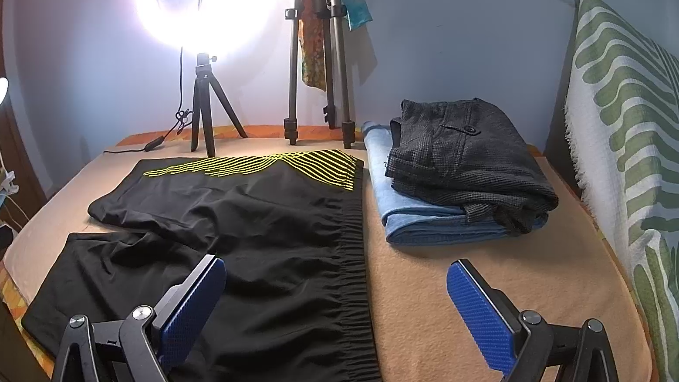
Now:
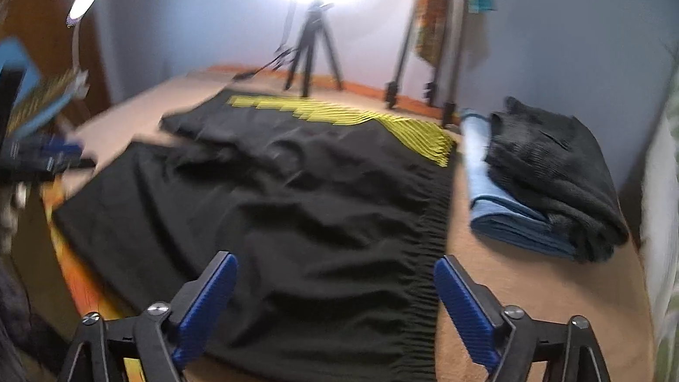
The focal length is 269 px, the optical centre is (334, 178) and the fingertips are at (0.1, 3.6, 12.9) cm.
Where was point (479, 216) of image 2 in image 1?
[393, 231]
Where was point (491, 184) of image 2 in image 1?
[398, 196]
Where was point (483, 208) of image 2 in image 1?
[395, 223]
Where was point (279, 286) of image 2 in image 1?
[224, 348]
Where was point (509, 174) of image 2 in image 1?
[414, 182]
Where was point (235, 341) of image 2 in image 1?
out of view
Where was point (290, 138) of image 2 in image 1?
[202, 204]
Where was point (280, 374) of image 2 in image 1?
out of view
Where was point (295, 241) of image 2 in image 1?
[227, 303]
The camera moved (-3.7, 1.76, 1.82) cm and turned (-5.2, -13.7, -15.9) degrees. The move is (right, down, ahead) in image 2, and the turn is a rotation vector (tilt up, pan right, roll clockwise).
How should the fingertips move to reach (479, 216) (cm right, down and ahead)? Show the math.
In image 1: (393, 231)
Lens distortion: too large to triangulate
Estimated depth ≈ 24.8 cm
Right of the camera ≈ 15.1 cm
Down from the camera ≈ 3.9 cm
From the fingertips = (right, down, depth) - fingertips = (15.1, 3.9, 24.8) - (0.1, 3.6, 12.9) = (15.0, 0.3, 11.9) cm
Between the fingers? no
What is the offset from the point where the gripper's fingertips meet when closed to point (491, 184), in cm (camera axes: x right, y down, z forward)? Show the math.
In image 1: (398, 196)
Lens distortion: too large to triangulate
Estimated depth ≈ 26.7 cm
Right of the camera ≈ 17.7 cm
Down from the camera ≈ 0.7 cm
From the fingertips = (right, down, depth) - fingertips = (17.7, 0.7, 26.7) - (0.1, 3.6, 12.9) = (17.6, -2.9, 13.8) cm
Between the fingers? no
